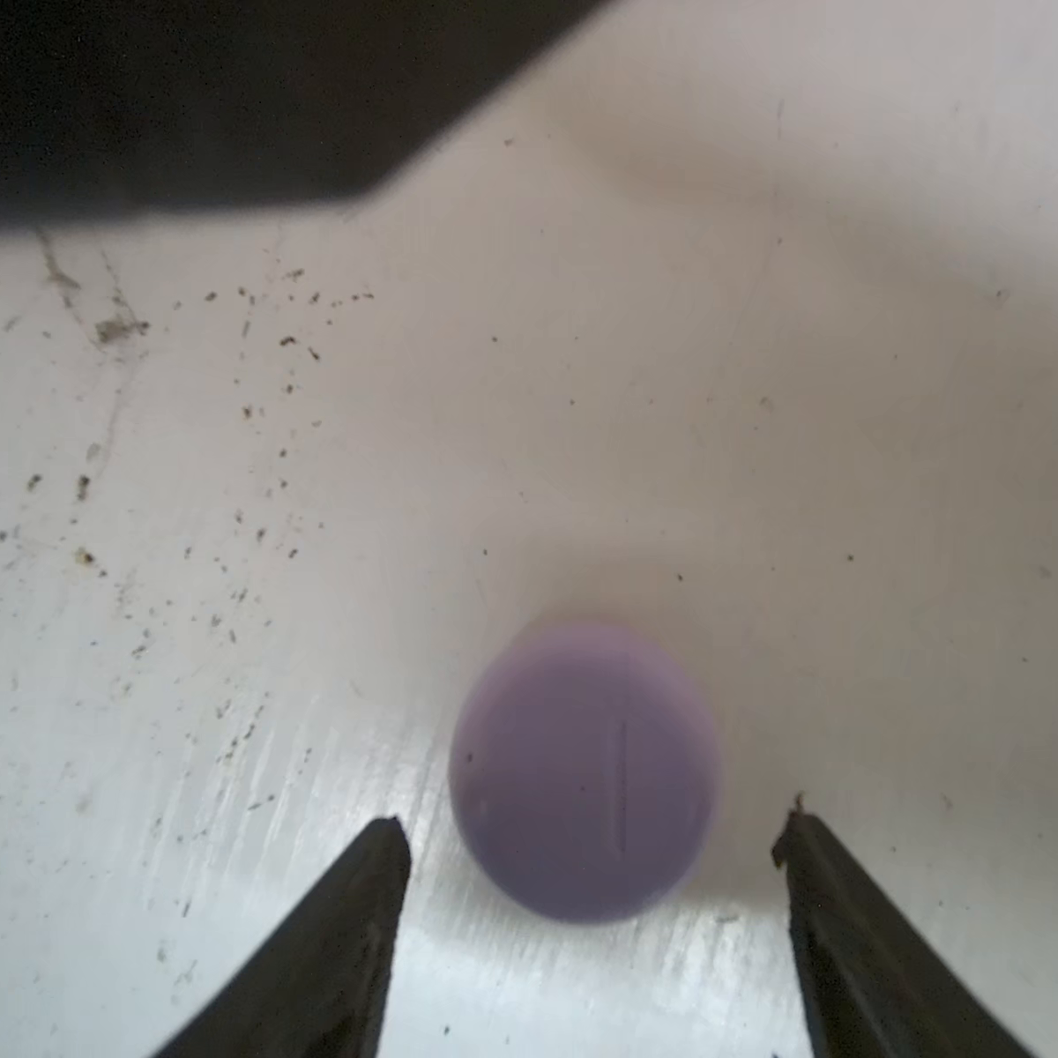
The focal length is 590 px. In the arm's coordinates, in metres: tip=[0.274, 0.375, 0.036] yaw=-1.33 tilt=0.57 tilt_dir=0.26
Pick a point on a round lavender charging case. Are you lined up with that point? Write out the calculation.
Round lavender charging case: pixel (586, 747)
Going straight down, the gripper lands at: (586, 837)
Gap right in the image ≈ 0.000 m
Gap up in the image ≈ 0.013 m
Image right, in the arm's axes = (cos(yaw), sin(yaw)) = (cos(-1.33), sin(-1.33)) = (0.238, -0.971)
Image up, in the arm's axes = (-sin(yaw), cos(yaw)) = (0.971, 0.238)
Move = gap right × image right + gap up × image up = 0.000 × (0.238, -0.971) + 0.013 × (0.971, 0.238) = (0.013, 0.003) m
Target = tip + move = (0.274, 0.375) + (0.013, 0.003) = (0.287, 0.378) m
Length of the move = √(0.013² + 0.003²) = 0.013 m
Lined up (within 0.02 m)? 0.013 < 0.02, so yes
